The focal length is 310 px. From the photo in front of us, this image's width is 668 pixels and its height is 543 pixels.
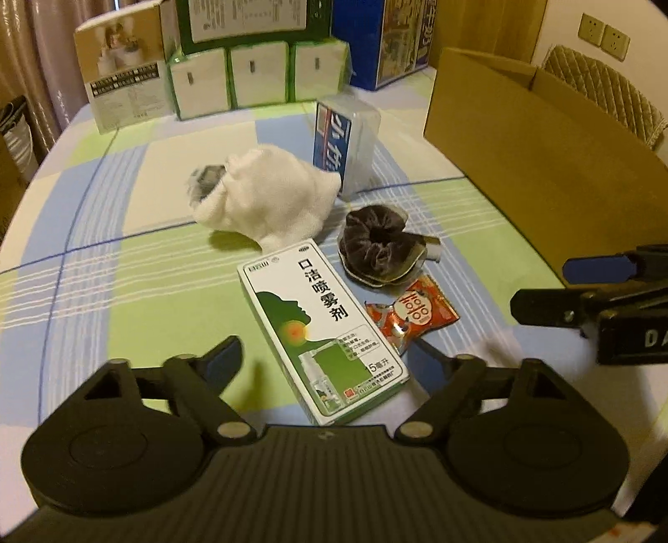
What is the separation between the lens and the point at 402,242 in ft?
0.703

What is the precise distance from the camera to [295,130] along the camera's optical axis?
36.8 centimetres

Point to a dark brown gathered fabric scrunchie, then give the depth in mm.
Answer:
(378, 246), 213 mm

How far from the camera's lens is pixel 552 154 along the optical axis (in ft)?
0.678

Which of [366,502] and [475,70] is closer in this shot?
[366,502]

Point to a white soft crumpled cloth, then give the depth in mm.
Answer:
(267, 200), 215 mm

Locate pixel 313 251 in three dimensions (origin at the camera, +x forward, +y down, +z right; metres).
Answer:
(0.210, -0.009, -0.008)

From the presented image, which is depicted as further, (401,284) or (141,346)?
(401,284)

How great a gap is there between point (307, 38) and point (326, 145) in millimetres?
220

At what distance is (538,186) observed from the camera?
0.235 metres

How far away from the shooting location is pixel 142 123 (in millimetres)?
382

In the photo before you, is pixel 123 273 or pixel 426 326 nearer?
pixel 426 326

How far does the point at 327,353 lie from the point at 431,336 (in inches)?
3.35

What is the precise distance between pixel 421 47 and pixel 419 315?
1.994ft

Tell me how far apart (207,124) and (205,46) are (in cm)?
11.3

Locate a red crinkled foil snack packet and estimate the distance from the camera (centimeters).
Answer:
(411, 315), 19.6 centimeters

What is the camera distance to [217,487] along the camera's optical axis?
0.043 meters

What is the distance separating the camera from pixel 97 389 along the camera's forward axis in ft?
0.225

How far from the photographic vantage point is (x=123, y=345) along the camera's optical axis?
0.186 metres

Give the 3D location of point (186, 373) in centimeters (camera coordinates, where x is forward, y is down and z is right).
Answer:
(8.6, 3.3, -4.3)
